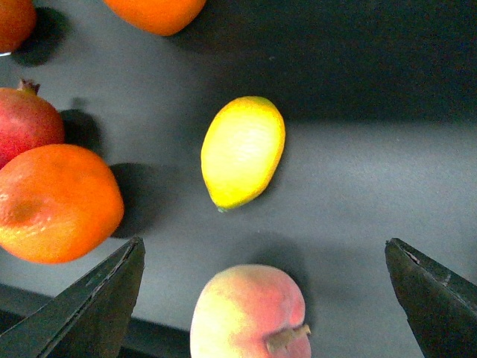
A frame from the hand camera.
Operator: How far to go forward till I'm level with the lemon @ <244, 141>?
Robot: 4.4 in.
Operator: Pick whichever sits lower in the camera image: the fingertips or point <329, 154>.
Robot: The fingertips.
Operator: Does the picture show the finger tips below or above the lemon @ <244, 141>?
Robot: Below.
